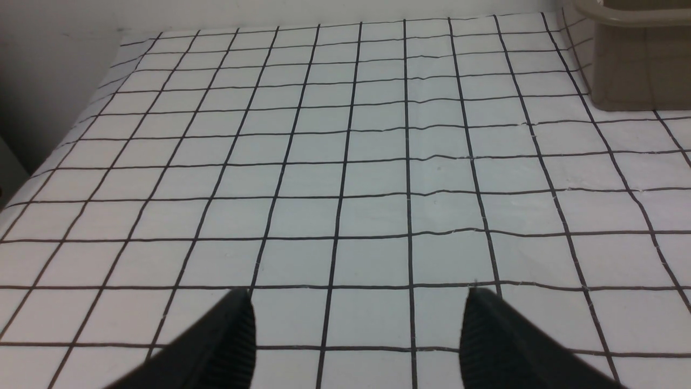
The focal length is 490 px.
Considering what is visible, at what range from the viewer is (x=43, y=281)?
290 millimetres

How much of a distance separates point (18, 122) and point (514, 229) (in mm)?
629

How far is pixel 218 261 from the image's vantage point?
0.953 feet

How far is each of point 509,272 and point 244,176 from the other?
188 mm

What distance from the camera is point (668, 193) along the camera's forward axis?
30.2 cm

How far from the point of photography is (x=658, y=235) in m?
0.278

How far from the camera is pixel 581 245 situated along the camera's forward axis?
27.7 centimetres

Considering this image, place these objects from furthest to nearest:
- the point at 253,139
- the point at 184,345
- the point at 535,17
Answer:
the point at 535,17 → the point at 253,139 → the point at 184,345

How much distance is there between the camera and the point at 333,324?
252 mm

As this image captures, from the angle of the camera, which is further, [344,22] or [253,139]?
[344,22]

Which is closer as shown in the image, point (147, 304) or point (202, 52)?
point (147, 304)

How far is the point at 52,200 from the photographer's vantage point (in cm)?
34.3

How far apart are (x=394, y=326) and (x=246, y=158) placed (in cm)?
17.7

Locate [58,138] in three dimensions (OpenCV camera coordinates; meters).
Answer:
(-0.377, -0.082, 0.638)

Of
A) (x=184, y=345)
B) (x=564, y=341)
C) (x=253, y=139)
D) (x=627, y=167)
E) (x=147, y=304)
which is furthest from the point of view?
(x=253, y=139)

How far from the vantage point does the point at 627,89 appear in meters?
0.356

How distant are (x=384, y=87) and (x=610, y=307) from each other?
24.8 cm

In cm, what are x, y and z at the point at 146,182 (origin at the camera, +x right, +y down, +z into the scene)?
(-14.4, -1.3, 34.9)

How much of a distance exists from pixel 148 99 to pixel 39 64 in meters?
0.234

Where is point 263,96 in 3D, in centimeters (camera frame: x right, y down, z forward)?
(-7.2, -9.0, 42.2)

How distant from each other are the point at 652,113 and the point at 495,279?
208 millimetres

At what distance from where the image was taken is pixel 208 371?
0.086 metres

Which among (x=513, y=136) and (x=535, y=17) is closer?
(x=513, y=136)
